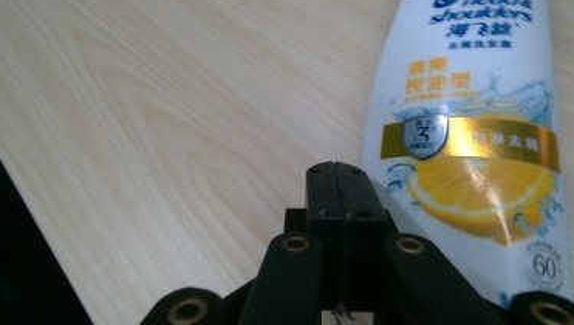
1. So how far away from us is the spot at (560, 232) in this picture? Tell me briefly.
From where the picture was taken, the spot at (560, 232) is about 9.4 centimetres away.
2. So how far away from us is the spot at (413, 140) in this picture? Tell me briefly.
From where the picture was taken, the spot at (413, 140) is about 11.1 centimetres away.
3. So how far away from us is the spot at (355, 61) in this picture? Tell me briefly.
From where the picture was taken, the spot at (355, 61) is about 15.9 centimetres away.
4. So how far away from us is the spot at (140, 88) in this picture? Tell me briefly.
From where the picture was taken, the spot at (140, 88) is about 17.6 centimetres away.
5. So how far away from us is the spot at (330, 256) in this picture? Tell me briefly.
From where the picture was taken, the spot at (330, 256) is about 7.5 centimetres away.
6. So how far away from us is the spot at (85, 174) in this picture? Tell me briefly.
From where the picture was taken, the spot at (85, 174) is about 16.0 centimetres away.
